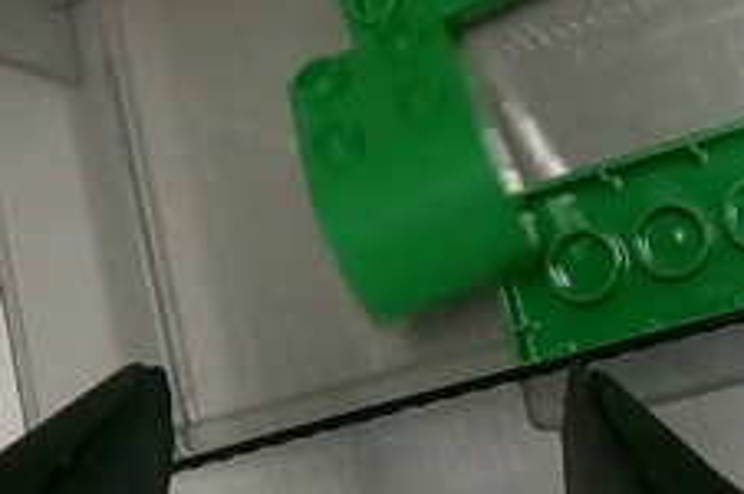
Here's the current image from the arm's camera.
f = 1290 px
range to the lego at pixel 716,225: 22.2 centimeters
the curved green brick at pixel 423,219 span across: 3.2 centimeters
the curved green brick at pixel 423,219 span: 4.8 centimeters
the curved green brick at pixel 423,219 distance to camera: 22.3 centimeters
